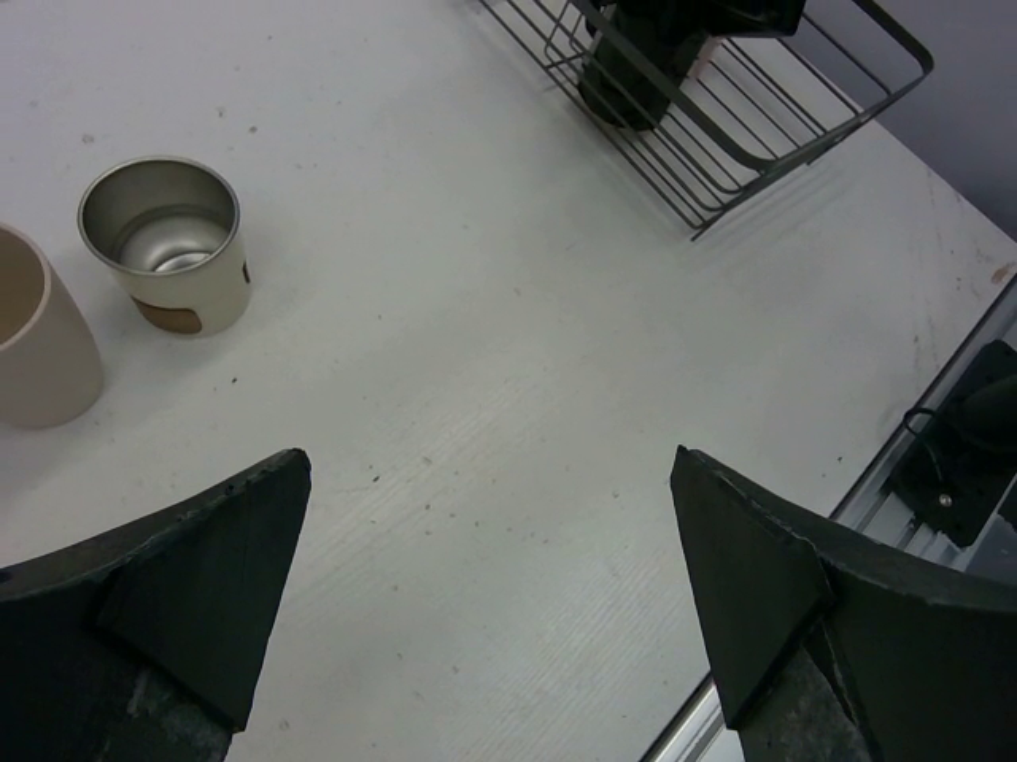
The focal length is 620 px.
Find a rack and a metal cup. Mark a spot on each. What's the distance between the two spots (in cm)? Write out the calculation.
Rack: pixel (757, 115), depth ≈ 59.4 cm
Metal cup: pixel (161, 218), depth ≈ 36.7 cm
Offset in the image plane ≈ 47.3 cm
Depth offset = 59.4 - 36.7 = 22.7 cm
Straight-line distance = √(offset in the image plane² + depth offset²) = √(47.3² + 22.7²) = 52.5 cm
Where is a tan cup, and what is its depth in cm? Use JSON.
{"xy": [51, 369], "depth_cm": 29.5}
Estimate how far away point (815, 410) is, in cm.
47.3
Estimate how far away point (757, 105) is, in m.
0.60
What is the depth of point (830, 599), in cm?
8.2
